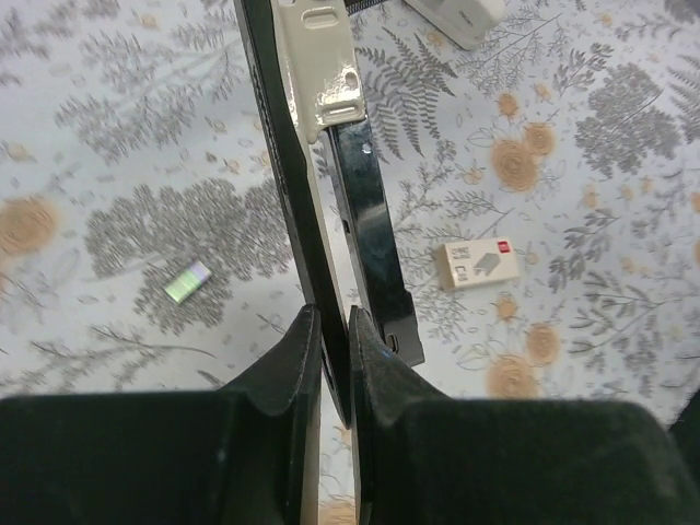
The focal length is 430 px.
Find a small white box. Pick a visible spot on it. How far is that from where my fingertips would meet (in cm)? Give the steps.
Where the fingertips would meet: at (337, 318), depth ≈ 14.9 cm
Small white box: at (467, 263), depth ≈ 28.6 cm
Forward = object depth − fingertip depth = 28.6 − 14.9 = 13.7 cm
Right of the fingertips ≈ 8.5 cm
Down from the fingertips ≈ -2.0 cm
Total distance = √(forward² + right² + down²) = √(13.7² + 8.5² + (-2.0)²) = 16.2 cm
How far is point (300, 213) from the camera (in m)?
0.129
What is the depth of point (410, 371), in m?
0.090
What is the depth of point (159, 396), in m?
0.034
